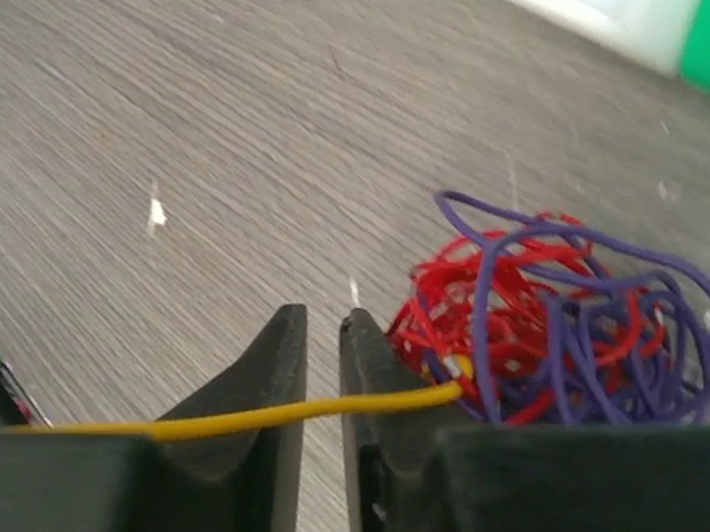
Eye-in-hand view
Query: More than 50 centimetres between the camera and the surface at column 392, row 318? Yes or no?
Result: no
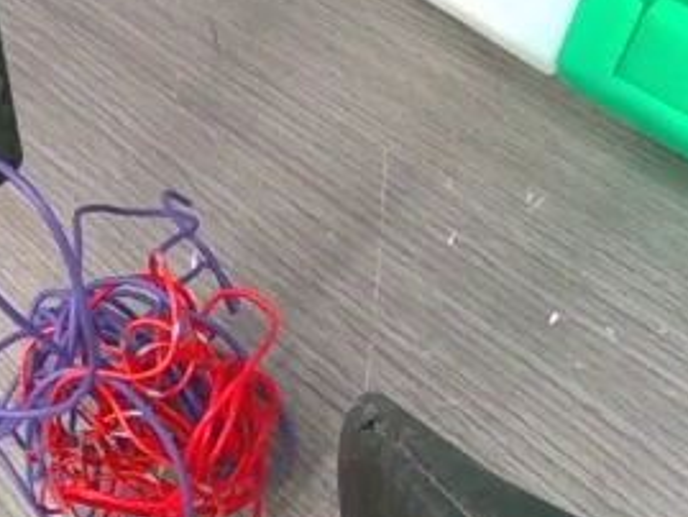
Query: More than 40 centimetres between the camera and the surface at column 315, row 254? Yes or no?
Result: no
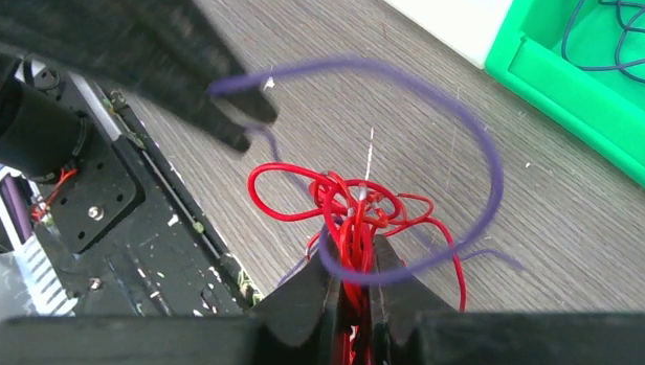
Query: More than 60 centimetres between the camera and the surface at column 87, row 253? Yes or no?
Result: no
